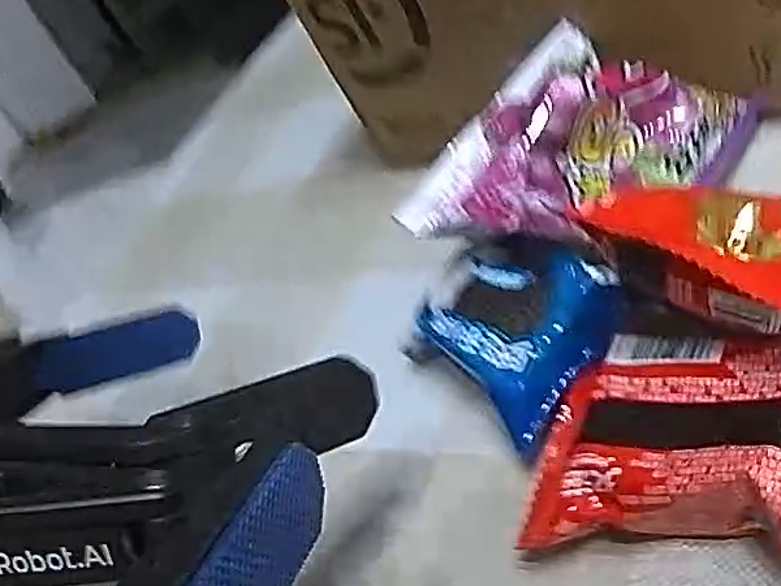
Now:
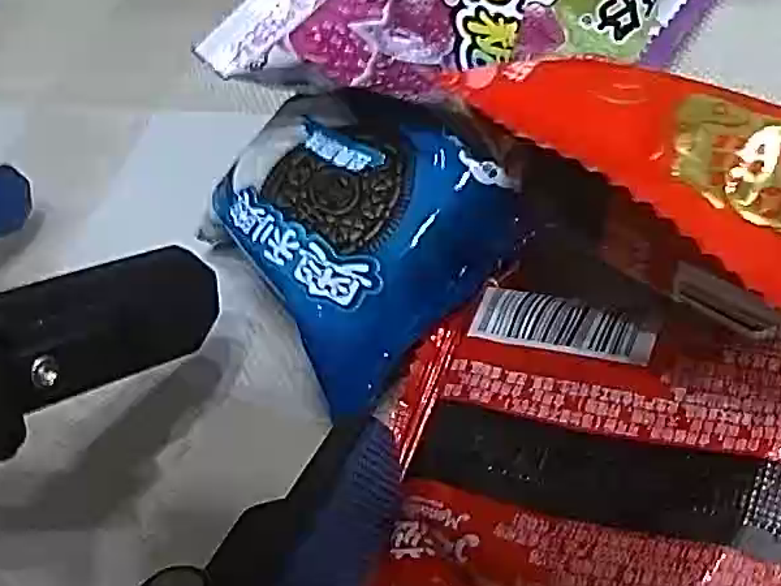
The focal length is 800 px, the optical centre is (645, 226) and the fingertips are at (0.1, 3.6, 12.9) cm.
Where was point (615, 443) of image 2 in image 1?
[702, 406]
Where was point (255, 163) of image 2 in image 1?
[444, 293]
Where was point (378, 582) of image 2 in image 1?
[554, 514]
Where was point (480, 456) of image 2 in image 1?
[619, 426]
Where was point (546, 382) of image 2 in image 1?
[657, 380]
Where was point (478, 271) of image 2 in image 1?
[605, 331]
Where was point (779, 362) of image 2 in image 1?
out of view
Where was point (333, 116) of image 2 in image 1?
[493, 256]
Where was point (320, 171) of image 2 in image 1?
[492, 291]
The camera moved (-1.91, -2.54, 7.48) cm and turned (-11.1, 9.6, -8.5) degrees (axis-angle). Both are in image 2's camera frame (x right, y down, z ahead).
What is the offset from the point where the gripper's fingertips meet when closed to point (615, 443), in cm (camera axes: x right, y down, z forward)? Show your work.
Same point in image 1: (702, 406)
Lens distortion: small
Without the rotation = (702, 406) rotated by (11.1, -9.6, 8.5) degrees = (553, 245)
Disparity in y = 245 - 443 = -198 px
Pixels from centre = 245 - 226 = 19 px
Depth = (focal length * move down - pixels from centre * move ahead) / disparity = (800 * (-2.54) - 19 * 7.48) / (-198) = (-2032 - 142.12) / (-198) = -2174.12 / (-198) = 11.0 cm
Right of the camera = (x - centre x) * depth / focal length = (615 - 645) * 11.0 / 800 = -0.4 cm
Down from the camera = (y - centre y) * depth / focal length = (443 - 226) * 11.0 / 800 = 3.0 cm
From the fingertips = (right, down, depth) - fingertips = (-0.4, 3.0, 11.0) - (0.1, 3.6, 12.9) = (-0.5, -0.6, -1.9) cm
Between the fingers? maybe
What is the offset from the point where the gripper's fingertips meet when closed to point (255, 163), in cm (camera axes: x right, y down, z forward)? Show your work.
Same point in image 1: (444, 293)
Lens distortion: too large to triangulate
Depth ~ 15.6 cm
Right of the camera ~ -8.3 cm
Down from the camera ~ -1.4 cm
From the fingertips = (right, down, depth) - fingertips = (-8.3, -1.4, 15.6) - (0.1, 3.6, 12.9) = (-8.4, -5.0, 2.7) cm
Between the fingers? no
